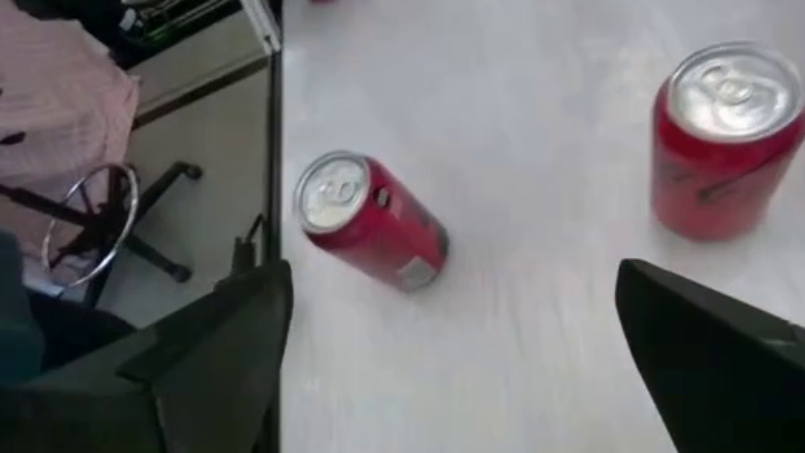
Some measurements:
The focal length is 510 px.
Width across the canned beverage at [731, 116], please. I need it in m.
My estimate is 0.068 metres.

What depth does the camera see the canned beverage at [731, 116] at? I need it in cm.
I'd say 22.1 centimetres.

